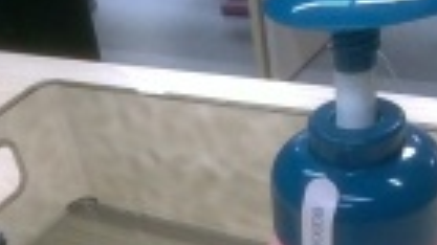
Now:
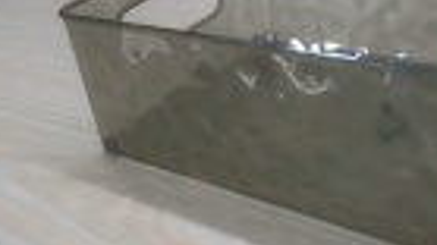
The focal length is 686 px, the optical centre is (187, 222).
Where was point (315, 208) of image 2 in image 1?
out of view
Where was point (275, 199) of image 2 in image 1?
out of view
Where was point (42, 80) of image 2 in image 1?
out of view
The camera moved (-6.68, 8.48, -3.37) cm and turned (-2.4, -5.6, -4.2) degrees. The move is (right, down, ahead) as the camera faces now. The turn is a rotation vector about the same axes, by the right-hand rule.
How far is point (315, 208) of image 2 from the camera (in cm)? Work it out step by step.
Match in image 1: out of view, so can't triangulate
Estimated depth: about 27.7 cm
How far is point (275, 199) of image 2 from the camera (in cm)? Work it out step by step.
Match in image 1: out of view, so can't triangulate
Estimated depth: about 29.1 cm
